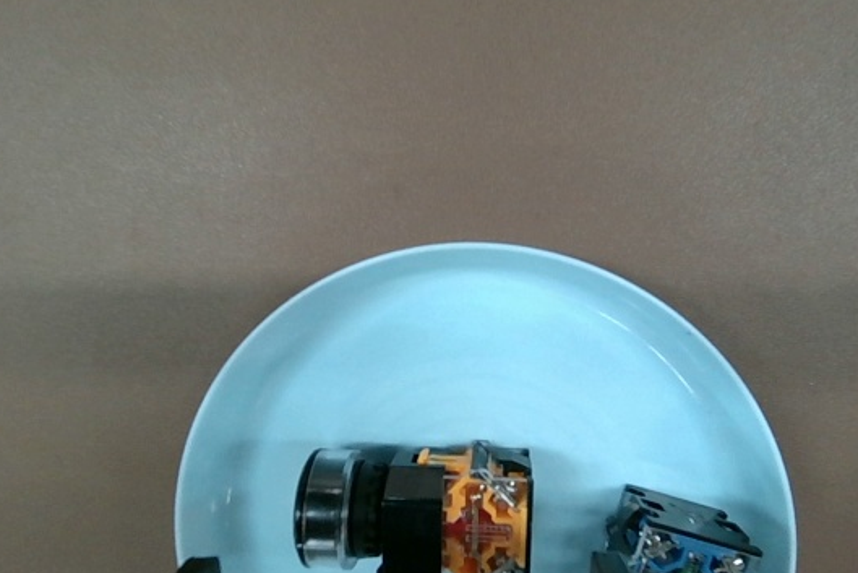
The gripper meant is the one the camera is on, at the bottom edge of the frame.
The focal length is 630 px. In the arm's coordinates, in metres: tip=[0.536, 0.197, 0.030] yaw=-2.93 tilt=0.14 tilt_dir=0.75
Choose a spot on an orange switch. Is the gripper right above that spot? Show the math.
Orange switch: at (420, 516)
Going straight down, the gripper lands at: (417, 546)
Offset right in the picture ~ 0.001 m
Offset up in the picture ~ 0.008 m
Picture right, in the arm's axes = (cos(yaw), sin(yaw)) = (cos(-2.93), sin(-2.93)) = (-0.978, -0.210)
Picture up, in the arm's axes = (-sin(yaw), cos(yaw)) = (0.210, -0.978)
Move = offset right * picture right + offset up * picture up = 0.001 * (-0.978, -0.210) + 0.008 * (0.210, -0.978) = (0.001, -0.008) m
New position = tip + move = (0.536, 0.197) + (0.001, -0.008) = (0.537, 0.189) m
Length of the move = sqrt(0.001**2 + (-0.008)**2) = 0.008 m
Lined up (within 0.02 m)? 0.008 < 0.02, so yes
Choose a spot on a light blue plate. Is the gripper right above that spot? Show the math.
Light blue plate: at (411, 283)
Going straight down, the gripper lands at: (417, 546)
Offset right in the picture ~ -0.004 m
Offset up in the picture ~ 0.071 m
Picture right, in the arm's axes = (cos(yaw), sin(yaw)) = (cos(-2.93), sin(-2.93)) = (-0.978, -0.210)
Picture up, in the arm's axes = (-sin(yaw), cos(yaw)) = (0.210, -0.978)
Move = offset right * picture right + offset up * picture up = -0.004 * (-0.978, -0.210) + 0.071 * (0.210, -0.978) = (0.019, -0.069) m
New position = tip + move = (0.536, 0.197) + (0.019, -0.069) = (0.555, 0.128) m
Length of the move = sqrt(0.019**2 + (-0.069)**2) = 0.072 m
Lined up (within 0.02 m)? 0.072 >= 0.02, so no
